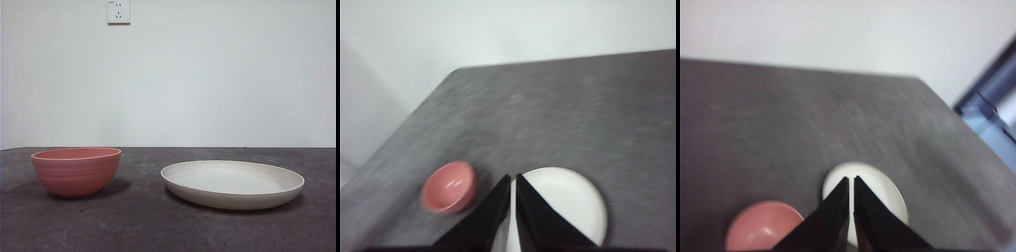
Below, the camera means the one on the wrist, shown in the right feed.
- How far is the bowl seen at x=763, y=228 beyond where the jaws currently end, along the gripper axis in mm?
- 226mm
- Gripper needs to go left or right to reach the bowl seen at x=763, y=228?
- left
